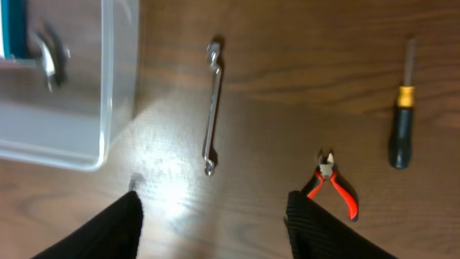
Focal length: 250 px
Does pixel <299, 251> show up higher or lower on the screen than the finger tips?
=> Pixel <299, 251> is lower in the image.
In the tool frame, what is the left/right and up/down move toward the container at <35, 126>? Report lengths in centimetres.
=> The alignment correction needed for the container at <35, 126> in the end effector's frame is 24.2cm to the left and 7.5cm down.
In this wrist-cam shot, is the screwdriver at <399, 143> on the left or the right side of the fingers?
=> The screwdriver at <399, 143> lies to the gripper's right.
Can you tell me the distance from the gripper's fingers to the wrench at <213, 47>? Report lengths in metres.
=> The Euclidean distance from the gripper fingertips to the wrench at <213, 47> is 0.220m.
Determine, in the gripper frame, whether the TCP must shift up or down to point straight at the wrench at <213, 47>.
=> In the gripper frame, the vertical direction toward the wrench at <213, 47> is up.
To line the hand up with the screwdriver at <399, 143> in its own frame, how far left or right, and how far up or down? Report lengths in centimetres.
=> The in-plane displacement from the gripper axis to the screwdriver at <399, 143> amounts to 21.4cm to the right and 7.1cm down.
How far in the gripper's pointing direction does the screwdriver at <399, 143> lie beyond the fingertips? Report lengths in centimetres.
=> In the gripper's forward direction, the gap from the tips to the screwdriver at <399, 143> measures 17.6cm.
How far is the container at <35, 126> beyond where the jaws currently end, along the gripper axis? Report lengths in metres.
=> Measured along the approach axis, the fingertips are short of the container at <35, 126> by 0.227m.
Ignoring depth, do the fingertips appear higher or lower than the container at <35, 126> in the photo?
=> In the photo, the fingertips appear lower than the container at <35, 126>.
